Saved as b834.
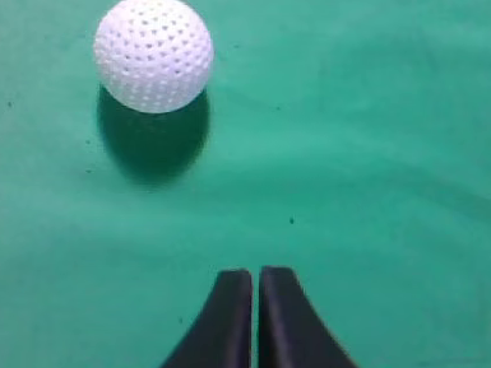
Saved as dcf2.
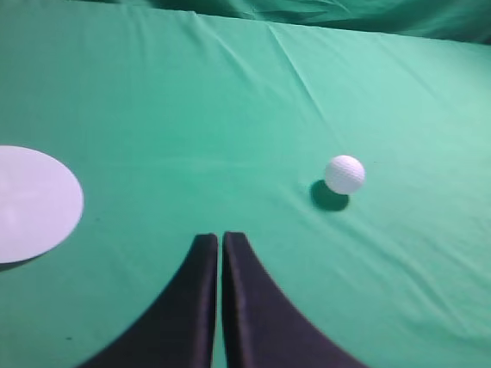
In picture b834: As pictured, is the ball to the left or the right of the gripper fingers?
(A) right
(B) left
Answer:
B
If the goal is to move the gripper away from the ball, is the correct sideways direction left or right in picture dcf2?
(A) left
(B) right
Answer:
A
